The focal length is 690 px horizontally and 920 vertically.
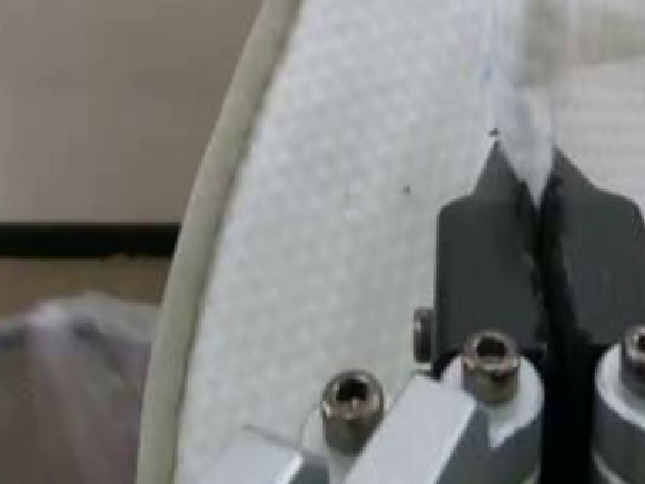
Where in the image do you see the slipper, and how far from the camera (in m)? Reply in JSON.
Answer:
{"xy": [392, 98], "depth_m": 0.159}

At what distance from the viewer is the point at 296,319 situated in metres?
0.160

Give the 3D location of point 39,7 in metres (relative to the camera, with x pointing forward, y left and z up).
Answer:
(1.242, 0.462, 0.296)

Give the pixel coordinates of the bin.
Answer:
[36,412]

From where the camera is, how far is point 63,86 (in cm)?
127.9

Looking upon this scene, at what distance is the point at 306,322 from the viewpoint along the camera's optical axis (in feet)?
0.523

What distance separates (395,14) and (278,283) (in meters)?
0.054

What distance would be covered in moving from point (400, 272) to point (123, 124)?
1.204 m

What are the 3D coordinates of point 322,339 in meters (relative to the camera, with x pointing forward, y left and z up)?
(0.159, -0.001, -0.016)

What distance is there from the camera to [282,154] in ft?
0.523

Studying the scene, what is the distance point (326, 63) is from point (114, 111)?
1193 millimetres

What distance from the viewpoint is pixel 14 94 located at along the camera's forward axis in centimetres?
128.4

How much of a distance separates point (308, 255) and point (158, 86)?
3.835 ft

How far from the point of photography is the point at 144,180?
4.332 ft

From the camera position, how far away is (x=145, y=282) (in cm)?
125.4

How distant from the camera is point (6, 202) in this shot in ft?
4.382
